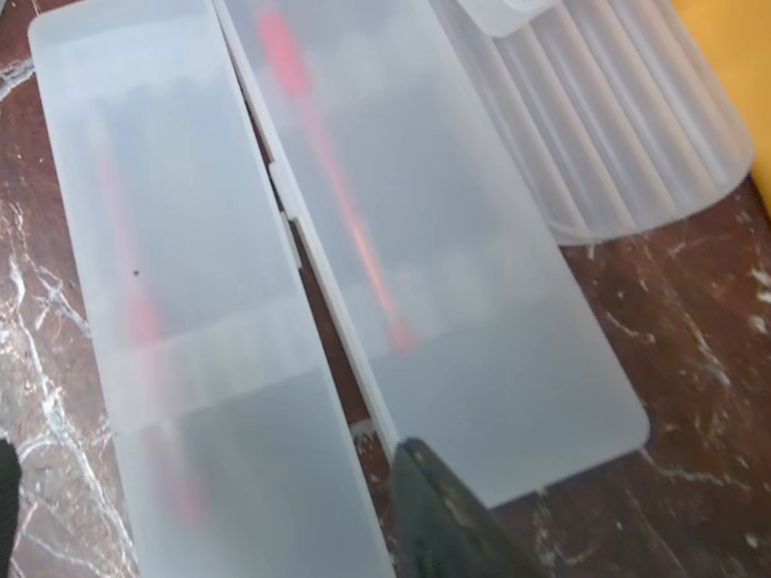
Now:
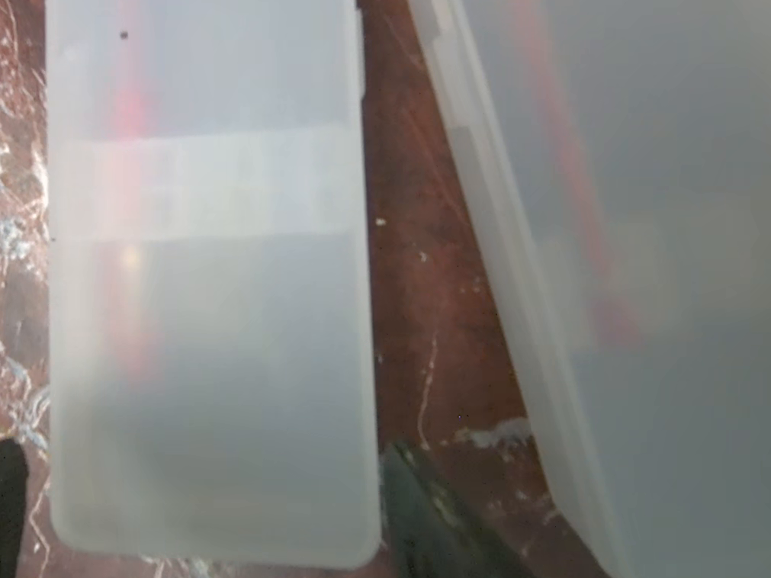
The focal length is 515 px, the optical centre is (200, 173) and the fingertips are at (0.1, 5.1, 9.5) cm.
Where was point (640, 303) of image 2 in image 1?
[415, 319]
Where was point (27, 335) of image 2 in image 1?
[7, 403]
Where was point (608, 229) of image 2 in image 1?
[388, 276]
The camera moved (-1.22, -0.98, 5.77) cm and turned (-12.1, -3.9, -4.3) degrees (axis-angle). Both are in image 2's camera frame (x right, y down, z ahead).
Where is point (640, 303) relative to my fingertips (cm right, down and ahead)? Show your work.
In image 1: (415, 319)
Lens distortion: small
With the camera's turn undone = (415, 319) rotated by (12.1, 3.9, 4.3) degrees = (440, 226)
Disparity in x = 440 - 640 = -200 px
Pixels from centre = 440 - 200 = 240 px
Depth = (focal length * move right - pixels from centre * move ahead) / disparity = (515 * (-1.22) - 240 * 5.77) / (-200) = (-628.3 - 1384.8) / (-200) = -2013.1 / (-200) = 10.1 cm
Right of the camera ~ 8.7 cm
Down from the camera ~ 2.4 cm
Offset = (right, down, depth) - fingertips = (8.7, 2.4, 10.1) - (0.1, 5.1, 9.5) = (8.6, -2.7, 0.6) cm
Between the fingers? no
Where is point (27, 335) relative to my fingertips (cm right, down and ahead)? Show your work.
In image 1: (7, 403)
Lens distortion: small, but non-square pixels can throw off triangulation
Depth by eye ~ 13.7 cm
Right of the camera ~ -4.6 cm
Down from the camera ~ 4.0 cm
Offset = (right, down, depth) - fingertips = (-4.6, 4.0, 13.7) - (0.1, 5.1, 9.5) = (-4.7, -1.1, 4.2) cm
Between the fingers? no
